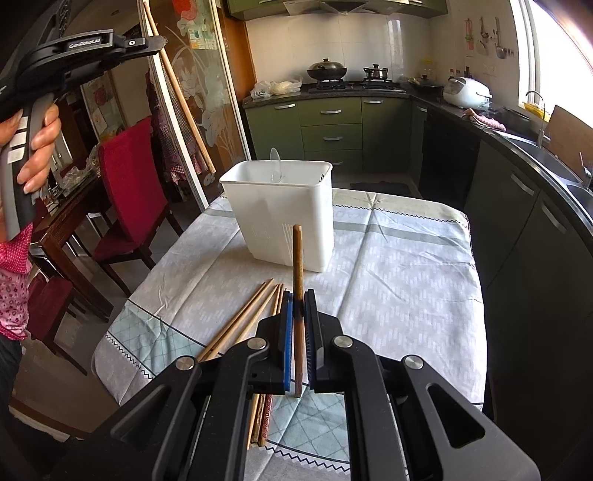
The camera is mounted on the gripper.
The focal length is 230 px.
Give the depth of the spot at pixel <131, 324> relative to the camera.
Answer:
31.9 cm.
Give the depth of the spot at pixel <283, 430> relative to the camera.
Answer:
19.3 cm.
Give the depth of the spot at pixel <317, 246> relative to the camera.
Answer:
30.6 cm.
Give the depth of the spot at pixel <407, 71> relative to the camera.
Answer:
146.7 cm.
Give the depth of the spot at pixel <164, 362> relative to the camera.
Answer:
26.5 cm.
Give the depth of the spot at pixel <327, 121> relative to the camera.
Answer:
151.9 cm.
